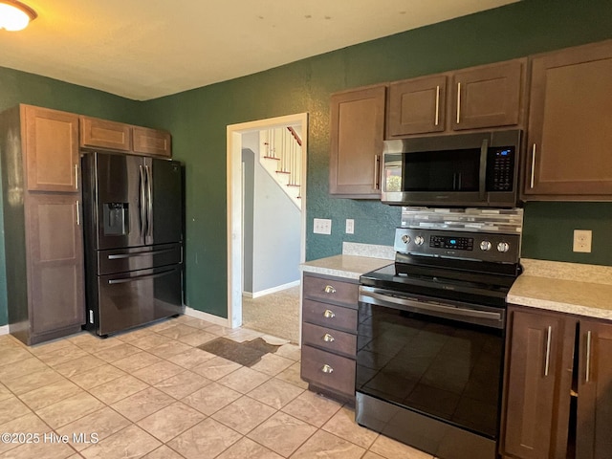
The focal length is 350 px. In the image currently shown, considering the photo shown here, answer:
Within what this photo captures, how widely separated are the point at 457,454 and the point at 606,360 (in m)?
0.84

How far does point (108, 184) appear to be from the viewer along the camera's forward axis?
10.6ft

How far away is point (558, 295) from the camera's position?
5.34 feet

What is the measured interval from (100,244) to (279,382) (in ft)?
6.89

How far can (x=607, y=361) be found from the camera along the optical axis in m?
1.44

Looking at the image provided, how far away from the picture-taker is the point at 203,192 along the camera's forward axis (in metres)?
3.81

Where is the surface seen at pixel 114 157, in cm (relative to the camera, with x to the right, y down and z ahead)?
(-180, -68, 326)

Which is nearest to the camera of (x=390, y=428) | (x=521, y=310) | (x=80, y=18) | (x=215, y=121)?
(x=521, y=310)

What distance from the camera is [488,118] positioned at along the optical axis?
1918 millimetres

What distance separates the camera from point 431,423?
1.84m

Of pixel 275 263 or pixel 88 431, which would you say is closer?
pixel 88 431

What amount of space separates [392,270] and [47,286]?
10.1 feet

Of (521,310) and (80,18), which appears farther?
(80,18)

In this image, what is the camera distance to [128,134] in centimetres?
367

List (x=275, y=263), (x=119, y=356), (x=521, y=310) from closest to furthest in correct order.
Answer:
(x=521, y=310) < (x=119, y=356) < (x=275, y=263)

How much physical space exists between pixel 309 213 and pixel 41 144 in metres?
2.42

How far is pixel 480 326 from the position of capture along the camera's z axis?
1662 millimetres

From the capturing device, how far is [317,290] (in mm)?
2309

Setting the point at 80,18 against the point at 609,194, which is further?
the point at 80,18

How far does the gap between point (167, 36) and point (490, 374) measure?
9.86ft

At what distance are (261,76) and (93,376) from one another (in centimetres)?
289

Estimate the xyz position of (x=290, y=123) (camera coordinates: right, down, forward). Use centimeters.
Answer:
(-14, -96, 313)

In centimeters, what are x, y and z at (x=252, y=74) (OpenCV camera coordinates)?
(-51, -149, 332)
